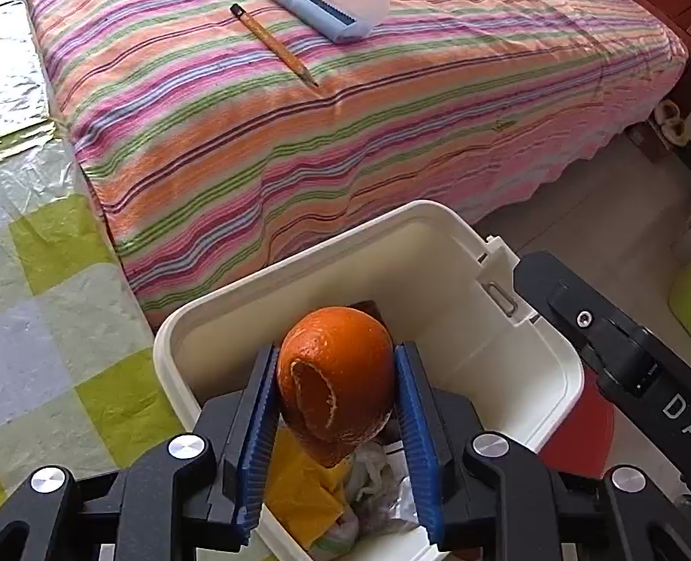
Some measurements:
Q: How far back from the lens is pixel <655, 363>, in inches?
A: Roughly 3.8 inches.
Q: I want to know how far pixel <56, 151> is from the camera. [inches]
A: It's roughly 10.1 inches from the lens.
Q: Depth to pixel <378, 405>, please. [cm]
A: Approximately 10.7 centimeters.
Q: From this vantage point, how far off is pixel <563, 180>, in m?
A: Approximately 1.223 meters.
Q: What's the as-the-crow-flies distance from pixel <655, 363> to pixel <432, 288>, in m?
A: Somewhere around 0.244 meters.
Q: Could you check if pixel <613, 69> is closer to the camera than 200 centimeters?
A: Yes
